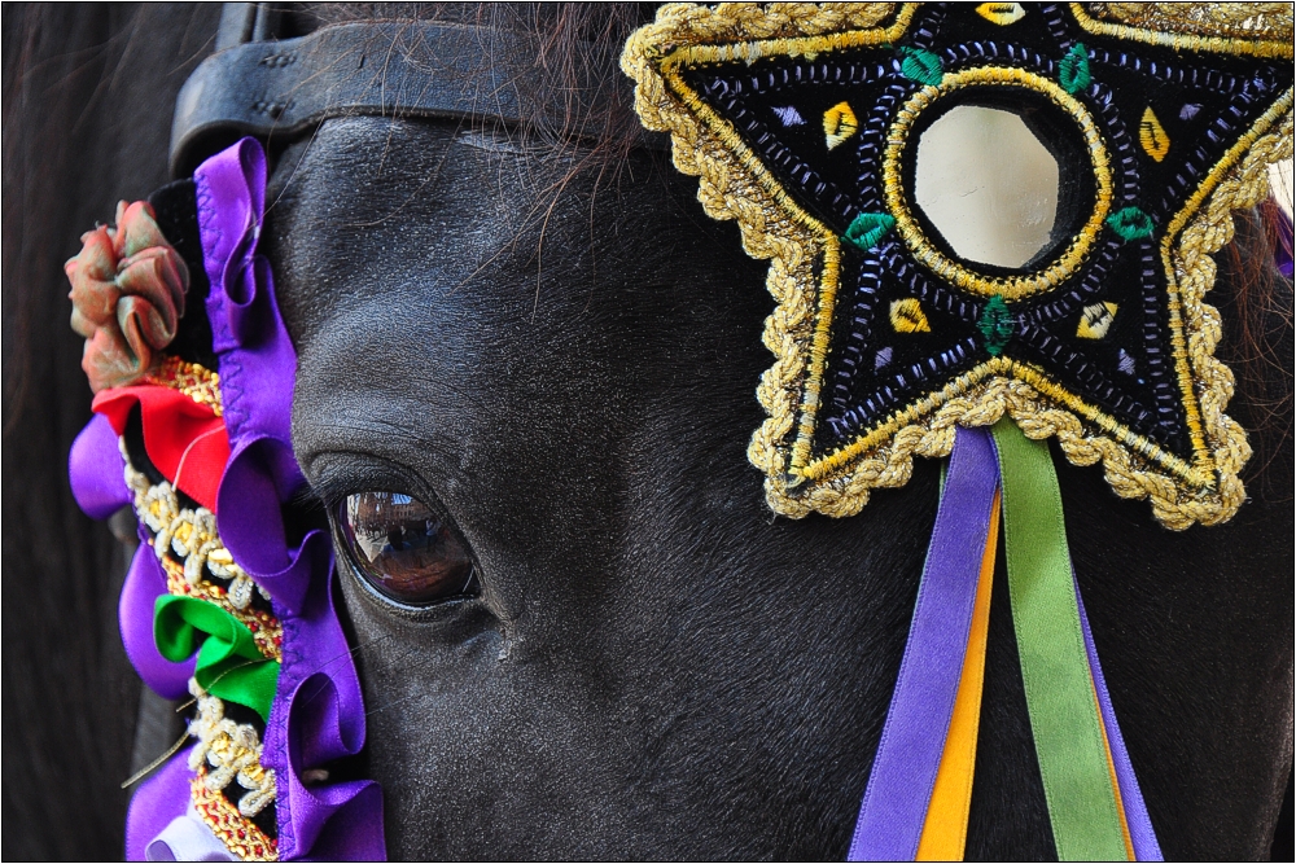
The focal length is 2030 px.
**Question:** Measure longest side of the fabric flower located at <126, 295>. (Unit: millimeters)
**Answer:** 50 millimeters

**Question:** how wide would u say the fabric flower located at <126, 295> is
(Unit: millimeters)
**Answer:** 30 millimeters

